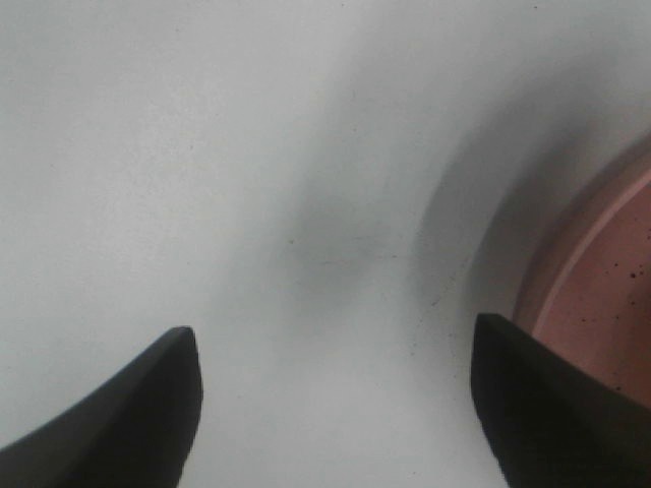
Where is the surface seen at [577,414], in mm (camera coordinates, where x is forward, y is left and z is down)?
(78, -38, 29)

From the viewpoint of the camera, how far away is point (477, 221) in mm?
176

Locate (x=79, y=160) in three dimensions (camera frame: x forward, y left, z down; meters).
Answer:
(0.167, 0.080, -0.021)

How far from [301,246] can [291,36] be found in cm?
6.8

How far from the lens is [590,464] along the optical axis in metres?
0.071

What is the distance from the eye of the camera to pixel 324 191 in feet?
0.563

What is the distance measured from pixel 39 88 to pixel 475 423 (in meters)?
0.192

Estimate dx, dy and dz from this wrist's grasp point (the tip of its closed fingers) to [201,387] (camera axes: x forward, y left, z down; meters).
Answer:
(0.005, 0.034, -0.001)

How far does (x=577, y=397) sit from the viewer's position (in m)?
0.083

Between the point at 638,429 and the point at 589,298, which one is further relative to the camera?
the point at 589,298

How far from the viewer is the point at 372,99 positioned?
6.46 inches

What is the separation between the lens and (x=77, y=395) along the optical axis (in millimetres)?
190

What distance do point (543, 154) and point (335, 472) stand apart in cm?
14.1

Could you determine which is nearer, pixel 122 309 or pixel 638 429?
pixel 638 429

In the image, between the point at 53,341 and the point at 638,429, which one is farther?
the point at 53,341

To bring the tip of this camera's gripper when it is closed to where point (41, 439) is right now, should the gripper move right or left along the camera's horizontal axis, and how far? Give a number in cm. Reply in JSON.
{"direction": "left", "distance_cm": 4.5}

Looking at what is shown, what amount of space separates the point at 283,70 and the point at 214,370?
0.358 feet

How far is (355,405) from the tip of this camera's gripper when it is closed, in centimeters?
8.1

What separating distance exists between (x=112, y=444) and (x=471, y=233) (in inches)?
5.30

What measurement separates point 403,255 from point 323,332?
0.040 m

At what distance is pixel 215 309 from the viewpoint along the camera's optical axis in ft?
0.594

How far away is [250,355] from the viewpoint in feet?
0.610

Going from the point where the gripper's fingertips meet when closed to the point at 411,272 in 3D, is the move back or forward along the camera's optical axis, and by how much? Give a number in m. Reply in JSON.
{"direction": "forward", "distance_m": 0.064}

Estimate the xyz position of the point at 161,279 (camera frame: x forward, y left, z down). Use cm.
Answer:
(17.8, 5.7, 1.9)

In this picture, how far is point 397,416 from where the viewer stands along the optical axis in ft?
0.635
